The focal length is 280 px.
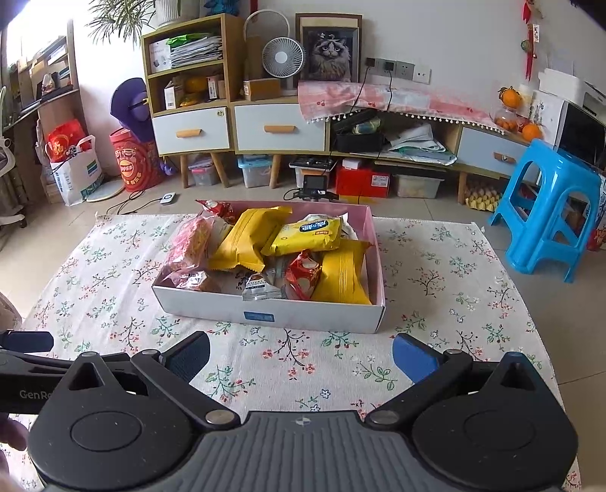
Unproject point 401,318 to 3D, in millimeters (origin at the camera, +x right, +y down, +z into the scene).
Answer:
(111, 59, 306)

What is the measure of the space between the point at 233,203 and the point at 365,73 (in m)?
1.05

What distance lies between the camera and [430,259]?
0.39 m

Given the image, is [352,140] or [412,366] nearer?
[412,366]

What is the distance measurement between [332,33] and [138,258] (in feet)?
3.87

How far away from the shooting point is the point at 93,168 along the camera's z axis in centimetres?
126.7

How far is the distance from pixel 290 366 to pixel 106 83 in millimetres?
1796

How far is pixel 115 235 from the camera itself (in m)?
0.44

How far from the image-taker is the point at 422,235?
0.43 m

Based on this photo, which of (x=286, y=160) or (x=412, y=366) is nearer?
(x=412, y=366)

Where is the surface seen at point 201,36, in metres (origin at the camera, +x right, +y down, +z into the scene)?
(-0.401, -0.901, 0.763)

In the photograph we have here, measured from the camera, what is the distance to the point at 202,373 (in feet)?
0.84

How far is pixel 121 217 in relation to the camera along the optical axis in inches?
18.83

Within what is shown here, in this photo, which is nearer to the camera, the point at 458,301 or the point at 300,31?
the point at 458,301

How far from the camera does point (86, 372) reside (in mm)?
65

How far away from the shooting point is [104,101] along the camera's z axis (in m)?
1.12

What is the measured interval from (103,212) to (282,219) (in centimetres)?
130.6
